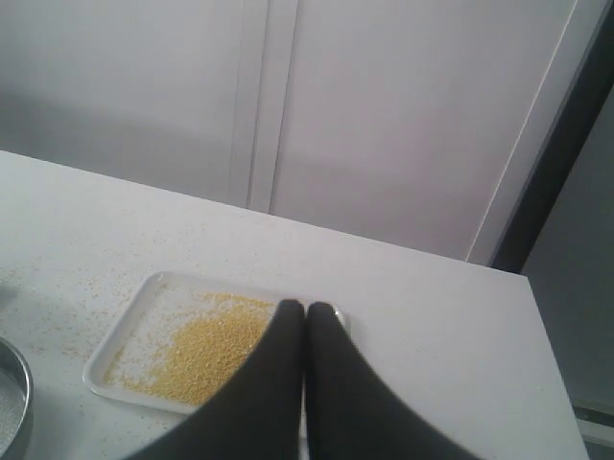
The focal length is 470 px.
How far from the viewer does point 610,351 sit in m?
1.105

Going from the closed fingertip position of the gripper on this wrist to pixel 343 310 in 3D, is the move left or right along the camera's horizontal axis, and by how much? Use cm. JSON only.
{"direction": "right", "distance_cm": 5.0}

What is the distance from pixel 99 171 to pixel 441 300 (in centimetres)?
92.1

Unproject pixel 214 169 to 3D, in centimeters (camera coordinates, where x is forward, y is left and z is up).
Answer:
(112.3, 21.7, 9.7)

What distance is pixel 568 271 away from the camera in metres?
1.038

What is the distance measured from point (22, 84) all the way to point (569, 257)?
129.5cm

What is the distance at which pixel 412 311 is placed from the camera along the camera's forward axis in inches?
25.16

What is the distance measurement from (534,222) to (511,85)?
0.302 meters

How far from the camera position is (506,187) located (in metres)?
0.994

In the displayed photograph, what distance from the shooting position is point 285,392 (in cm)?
7.6

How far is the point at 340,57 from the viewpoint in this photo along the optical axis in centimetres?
92.4

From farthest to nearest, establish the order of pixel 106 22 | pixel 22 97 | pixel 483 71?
1. pixel 22 97
2. pixel 106 22
3. pixel 483 71

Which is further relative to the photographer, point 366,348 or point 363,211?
point 363,211

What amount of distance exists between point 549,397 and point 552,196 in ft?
1.737

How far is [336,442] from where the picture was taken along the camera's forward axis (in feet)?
0.204

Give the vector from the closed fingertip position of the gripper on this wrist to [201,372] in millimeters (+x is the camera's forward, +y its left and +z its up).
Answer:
(383, 110, -140)

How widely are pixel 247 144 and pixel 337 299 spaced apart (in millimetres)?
535

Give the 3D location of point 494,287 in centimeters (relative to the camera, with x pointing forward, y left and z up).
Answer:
(71.0, -28.1, -11.7)

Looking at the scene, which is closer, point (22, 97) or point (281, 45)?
point (281, 45)

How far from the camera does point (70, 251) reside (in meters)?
0.640

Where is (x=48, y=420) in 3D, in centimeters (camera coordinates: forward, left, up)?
(44.1, 23.8, -19.5)

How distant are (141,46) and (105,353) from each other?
716 millimetres

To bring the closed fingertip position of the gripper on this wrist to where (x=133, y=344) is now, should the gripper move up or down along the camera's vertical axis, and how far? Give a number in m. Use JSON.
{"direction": "down", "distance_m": 0.116}

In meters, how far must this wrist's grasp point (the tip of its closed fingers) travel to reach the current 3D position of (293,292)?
0.520

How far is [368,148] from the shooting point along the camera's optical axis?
101.2 centimetres

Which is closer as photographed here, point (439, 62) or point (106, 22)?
point (439, 62)

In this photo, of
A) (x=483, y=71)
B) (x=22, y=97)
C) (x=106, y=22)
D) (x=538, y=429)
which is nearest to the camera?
(x=538, y=429)
